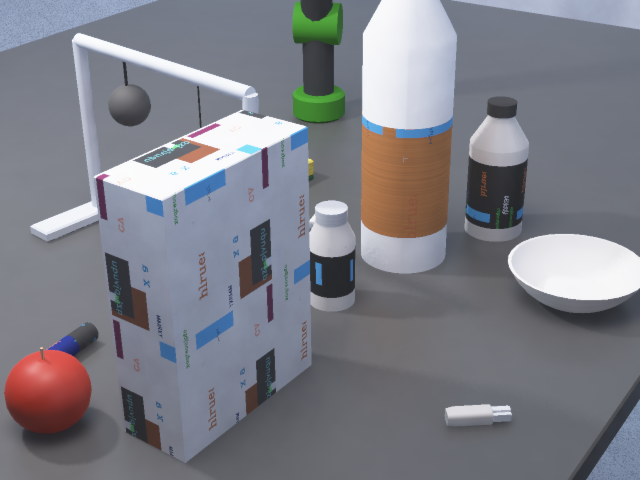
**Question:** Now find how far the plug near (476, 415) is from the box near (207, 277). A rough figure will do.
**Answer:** I'd say 24 cm.

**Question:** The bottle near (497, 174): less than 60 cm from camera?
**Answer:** nope

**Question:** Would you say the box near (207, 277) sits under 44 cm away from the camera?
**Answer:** nope

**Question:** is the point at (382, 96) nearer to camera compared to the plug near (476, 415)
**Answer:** nope

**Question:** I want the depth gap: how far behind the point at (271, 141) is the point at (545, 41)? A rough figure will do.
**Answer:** Approximately 96 cm.

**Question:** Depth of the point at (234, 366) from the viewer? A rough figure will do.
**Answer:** 81 cm or so.

